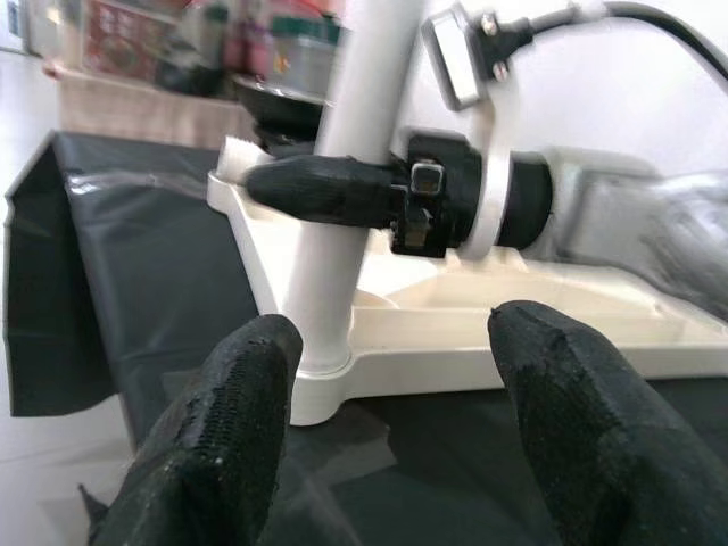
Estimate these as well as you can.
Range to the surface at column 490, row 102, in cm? 19.8 cm
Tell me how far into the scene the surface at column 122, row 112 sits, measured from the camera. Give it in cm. 125.6 cm
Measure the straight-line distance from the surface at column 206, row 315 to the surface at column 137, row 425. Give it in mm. 110 mm
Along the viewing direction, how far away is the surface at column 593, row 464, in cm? 6.2 cm
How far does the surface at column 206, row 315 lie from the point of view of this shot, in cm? 33.8 cm
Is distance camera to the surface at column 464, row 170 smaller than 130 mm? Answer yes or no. No
